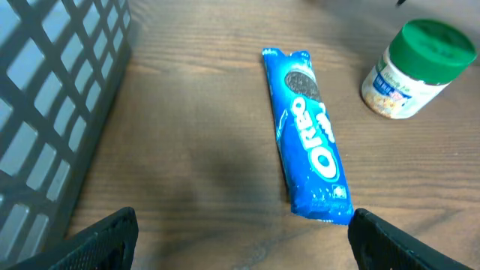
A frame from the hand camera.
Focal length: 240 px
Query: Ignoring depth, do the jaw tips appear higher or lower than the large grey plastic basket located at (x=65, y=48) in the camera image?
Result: lower
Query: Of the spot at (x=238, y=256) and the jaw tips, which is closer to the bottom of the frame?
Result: the spot at (x=238, y=256)
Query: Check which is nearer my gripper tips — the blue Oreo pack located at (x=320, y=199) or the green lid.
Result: blue Oreo pack
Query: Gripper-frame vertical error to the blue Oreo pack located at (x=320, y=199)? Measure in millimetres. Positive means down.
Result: 59
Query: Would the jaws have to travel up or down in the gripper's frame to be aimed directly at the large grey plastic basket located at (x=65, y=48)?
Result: up
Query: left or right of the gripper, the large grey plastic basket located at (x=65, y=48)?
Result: left
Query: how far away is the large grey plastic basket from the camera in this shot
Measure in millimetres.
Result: 149
